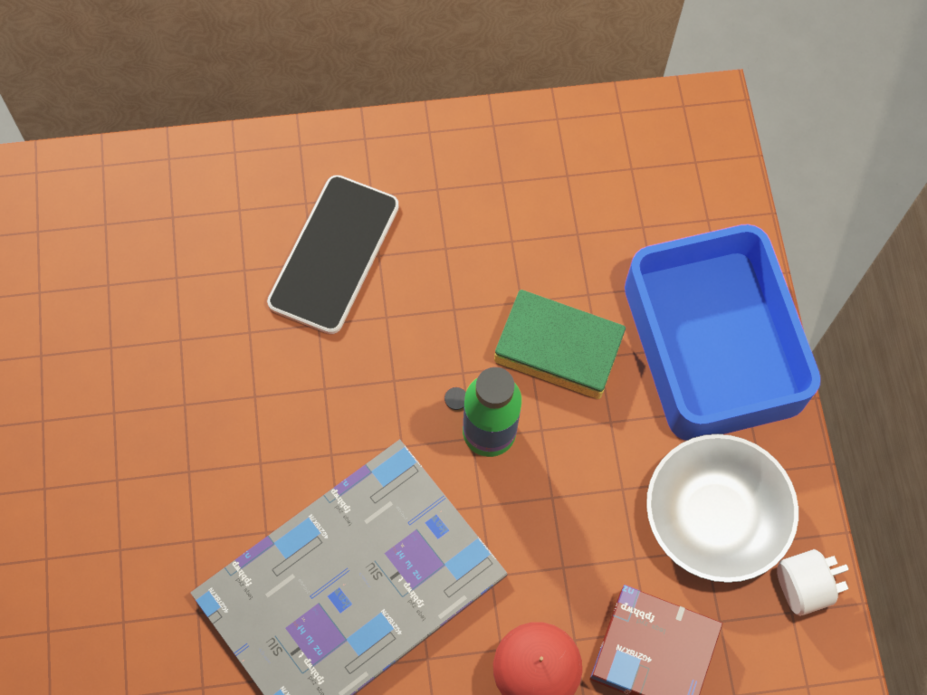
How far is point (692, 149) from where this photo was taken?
1.333 m

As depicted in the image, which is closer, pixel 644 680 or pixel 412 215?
pixel 644 680

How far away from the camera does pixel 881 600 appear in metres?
1.996

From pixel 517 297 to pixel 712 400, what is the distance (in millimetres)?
189

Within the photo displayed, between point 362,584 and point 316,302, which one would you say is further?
point 316,302

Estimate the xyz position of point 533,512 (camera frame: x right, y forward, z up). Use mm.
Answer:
(58, 1203, -137)

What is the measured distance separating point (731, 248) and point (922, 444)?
0.637 m

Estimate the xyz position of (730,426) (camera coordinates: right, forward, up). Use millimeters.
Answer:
(224, 1214, -66)

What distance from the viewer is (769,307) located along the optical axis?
1.270m

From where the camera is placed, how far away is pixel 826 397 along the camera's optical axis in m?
2.137

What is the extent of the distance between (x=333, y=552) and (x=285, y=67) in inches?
26.01

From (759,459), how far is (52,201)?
26.02 inches

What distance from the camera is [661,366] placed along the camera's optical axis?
1211 mm

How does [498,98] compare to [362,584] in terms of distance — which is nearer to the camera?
[362,584]

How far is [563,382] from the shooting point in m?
1.233

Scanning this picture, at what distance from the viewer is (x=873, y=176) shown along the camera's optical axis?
2.363 metres

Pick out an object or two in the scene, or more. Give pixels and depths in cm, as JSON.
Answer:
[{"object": "tray", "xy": [721, 332], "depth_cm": 126.3}, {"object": "sponge", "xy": [559, 344], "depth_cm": 123.2}]

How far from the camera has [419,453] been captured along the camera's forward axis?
4.001 ft
